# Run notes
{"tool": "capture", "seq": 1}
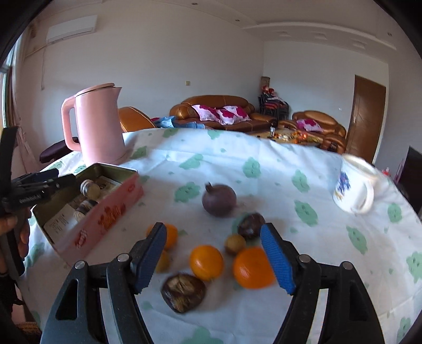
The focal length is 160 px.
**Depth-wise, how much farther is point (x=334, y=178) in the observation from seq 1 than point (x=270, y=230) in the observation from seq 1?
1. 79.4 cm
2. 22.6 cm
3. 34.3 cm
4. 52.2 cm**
2

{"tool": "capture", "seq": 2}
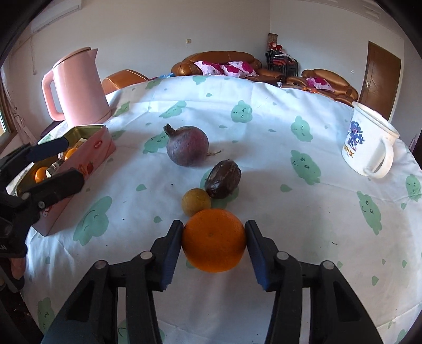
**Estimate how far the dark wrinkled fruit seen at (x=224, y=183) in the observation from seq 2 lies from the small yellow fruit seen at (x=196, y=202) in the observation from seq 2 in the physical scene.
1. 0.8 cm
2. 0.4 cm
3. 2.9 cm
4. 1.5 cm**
3

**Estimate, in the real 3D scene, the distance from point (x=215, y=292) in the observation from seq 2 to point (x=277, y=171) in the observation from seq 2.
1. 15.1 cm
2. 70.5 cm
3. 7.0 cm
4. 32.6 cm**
1

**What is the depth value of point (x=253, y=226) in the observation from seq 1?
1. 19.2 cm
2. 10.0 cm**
1

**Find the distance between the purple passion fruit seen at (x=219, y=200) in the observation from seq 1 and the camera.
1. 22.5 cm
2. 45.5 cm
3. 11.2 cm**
1

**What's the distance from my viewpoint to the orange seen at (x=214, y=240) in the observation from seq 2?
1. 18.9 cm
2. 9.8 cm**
2

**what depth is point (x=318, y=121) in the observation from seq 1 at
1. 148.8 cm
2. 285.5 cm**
2

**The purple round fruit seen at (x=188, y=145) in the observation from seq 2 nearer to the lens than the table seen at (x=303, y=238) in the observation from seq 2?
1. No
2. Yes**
1

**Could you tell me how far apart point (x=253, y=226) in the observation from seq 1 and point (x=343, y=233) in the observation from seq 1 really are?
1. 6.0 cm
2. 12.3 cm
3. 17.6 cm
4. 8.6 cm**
3

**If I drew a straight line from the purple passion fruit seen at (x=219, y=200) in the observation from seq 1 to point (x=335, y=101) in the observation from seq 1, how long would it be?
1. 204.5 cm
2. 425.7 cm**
2

